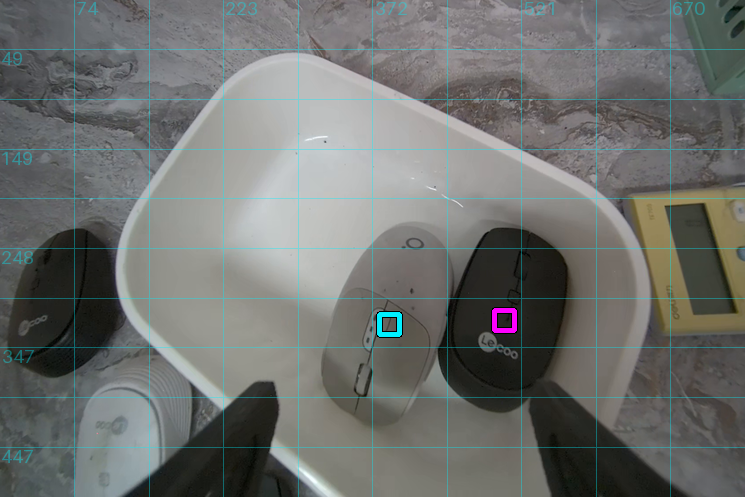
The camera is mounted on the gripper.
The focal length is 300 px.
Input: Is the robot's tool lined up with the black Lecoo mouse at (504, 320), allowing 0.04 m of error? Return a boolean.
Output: False
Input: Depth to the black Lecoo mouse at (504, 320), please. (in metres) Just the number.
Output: 0.162
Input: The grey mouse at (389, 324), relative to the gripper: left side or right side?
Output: left
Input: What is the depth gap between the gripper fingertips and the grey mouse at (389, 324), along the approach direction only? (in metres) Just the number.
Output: 0.059
